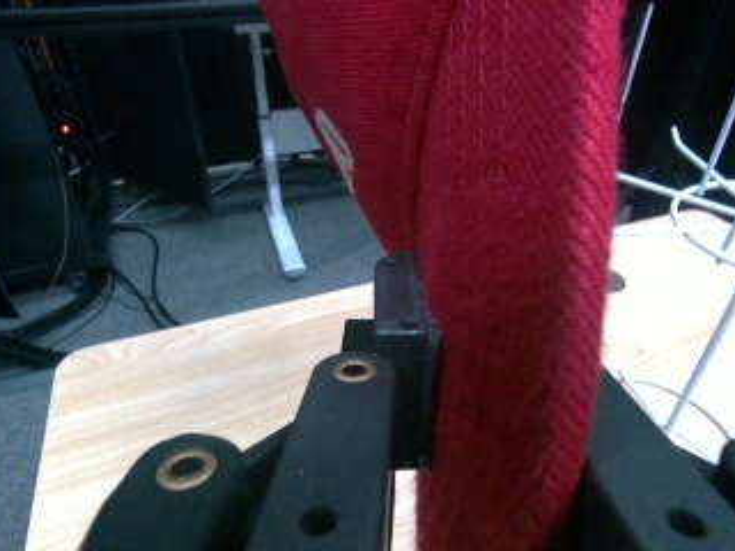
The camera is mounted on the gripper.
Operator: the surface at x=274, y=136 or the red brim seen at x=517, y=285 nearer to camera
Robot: the red brim seen at x=517, y=285
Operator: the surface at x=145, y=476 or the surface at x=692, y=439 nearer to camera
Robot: the surface at x=145, y=476
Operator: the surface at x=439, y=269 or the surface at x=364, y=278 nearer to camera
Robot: the surface at x=439, y=269
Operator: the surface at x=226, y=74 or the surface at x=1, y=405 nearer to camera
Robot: the surface at x=1, y=405
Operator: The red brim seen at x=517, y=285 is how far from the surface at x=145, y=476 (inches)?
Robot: 2.0 in
